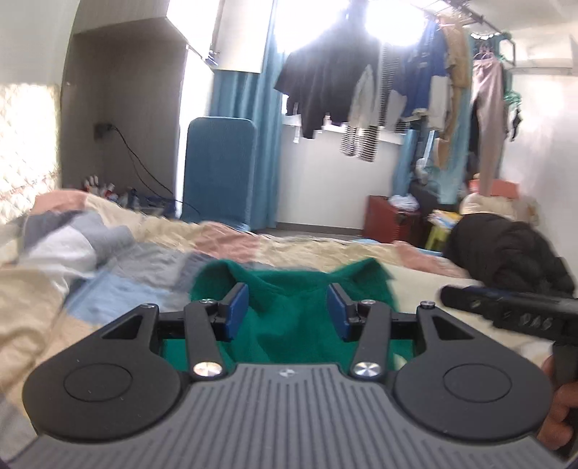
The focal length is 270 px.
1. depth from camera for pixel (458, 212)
169.5 cm.
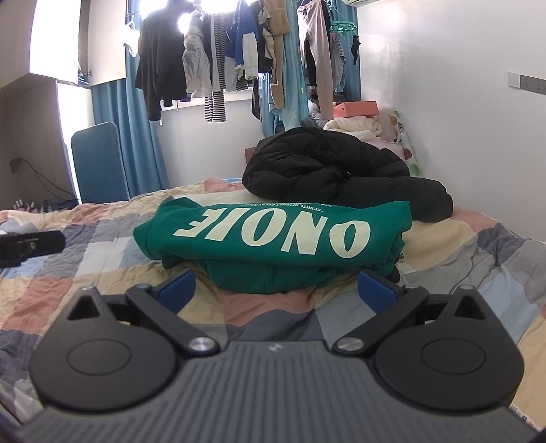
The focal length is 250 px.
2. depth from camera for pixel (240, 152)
255.9 cm.
